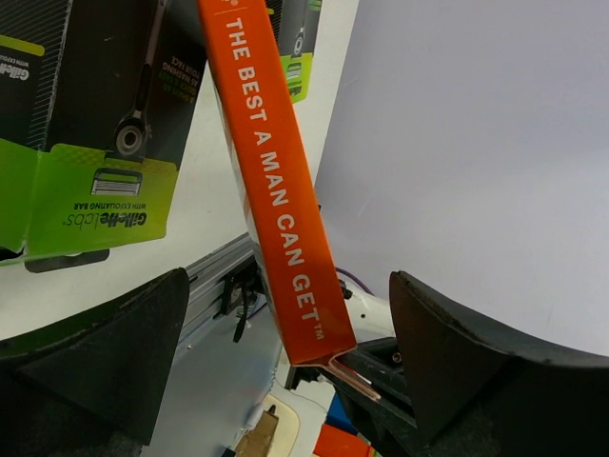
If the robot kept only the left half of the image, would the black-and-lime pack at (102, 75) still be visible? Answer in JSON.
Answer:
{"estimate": "yes"}
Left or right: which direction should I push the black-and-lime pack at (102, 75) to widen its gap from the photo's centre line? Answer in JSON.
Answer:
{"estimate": "left"}
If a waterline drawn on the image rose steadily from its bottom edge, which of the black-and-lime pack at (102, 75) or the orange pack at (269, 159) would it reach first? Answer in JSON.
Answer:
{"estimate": "the orange pack"}
